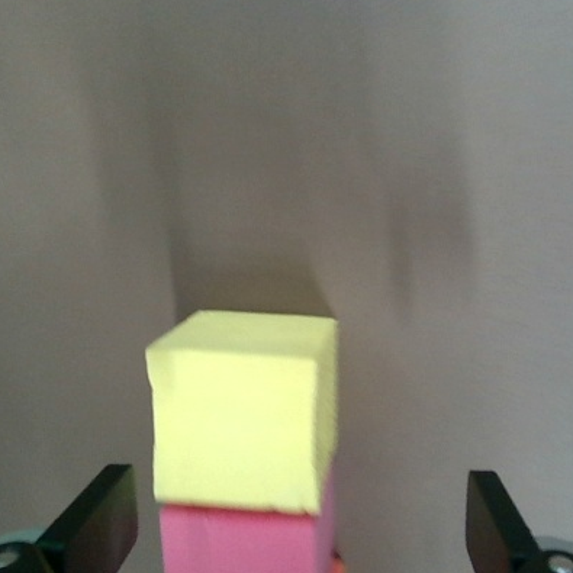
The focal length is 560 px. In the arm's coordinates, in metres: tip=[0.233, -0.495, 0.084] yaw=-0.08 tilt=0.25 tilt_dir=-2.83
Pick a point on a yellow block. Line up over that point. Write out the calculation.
Yellow block: at (244, 382)
Spot straight below the gripper: (362, 388)
Error right in the picture ~ -0.030 m
Error up in the picture ~ 0.023 m
Picture right, in the arm's axes = (cos(yaw), sin(yaw)) = (cos(-0.08), sin(-0.08)) = (0.997, -0.080)
Picture up, in the arm's axes = (-sin(yaw), cos(yaw)) = (0.080, 0.997)
Move = error right * picture right + error up * picture up = -0.030 * (0.997, -0.080) + 0.023 * (0.080, 0.997) = (-0.028, 0.025) m
Goal = tip + move = (0.233, -0.495) + (-0.028, 0.025) = (0.205, -0.470) m
Distance to move = sqrt((-0.028)**2 + 0.025**2) = 0.038 m
Lined up before moving (within 0.02 m)? 0.038 >= 0.02, so no
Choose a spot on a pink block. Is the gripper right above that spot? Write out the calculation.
Pink block: at (241, 569)
Spot straight below the gripper: (362, 388)
Error right in the picture ~ -0.037 m
Error up in the picture ~ -0.055 m
Picture right, in the arm's axes = (cos(yaw), sin(yaw)) = (cos(-0.08), sin(-0.08)) = (0.997, -0.080)
Picture up, in the arm's axes = (-sin(yaw), cos(yaw)) = (0.080, 0.997)
Move = error right * picture right + error up * picture up = -0.037 * (0.997, -0.080) + (-0.055) * (0.080, 0.997) = (-0.041, -0.052) m
Goal = tip + move = (0.233, -0.495) + (-0.041, -0.052) = (0.192, -0.547) m
Distance to move = sqrt((-0.041)**2 + (-0.052)**2) = 0.066 m
Lined up (within 0.02 m)? 0.066 >= 0.02, so no
